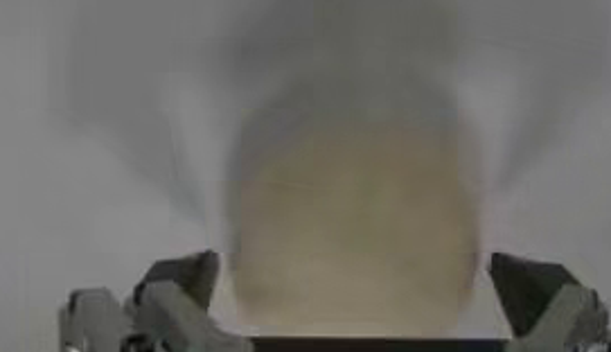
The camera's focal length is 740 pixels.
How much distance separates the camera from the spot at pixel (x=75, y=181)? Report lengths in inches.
9.6 inches
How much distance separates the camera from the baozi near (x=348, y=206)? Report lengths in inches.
10.0 inches
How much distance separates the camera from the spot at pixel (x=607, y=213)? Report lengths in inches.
10.4 inches
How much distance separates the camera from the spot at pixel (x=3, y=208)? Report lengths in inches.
9.6 inches
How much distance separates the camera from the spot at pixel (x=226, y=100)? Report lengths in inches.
9.7 inches
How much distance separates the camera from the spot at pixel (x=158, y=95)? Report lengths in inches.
9.6 inches
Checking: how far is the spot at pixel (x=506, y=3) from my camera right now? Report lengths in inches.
9.8 inches
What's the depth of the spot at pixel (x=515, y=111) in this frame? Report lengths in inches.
10.1 inches
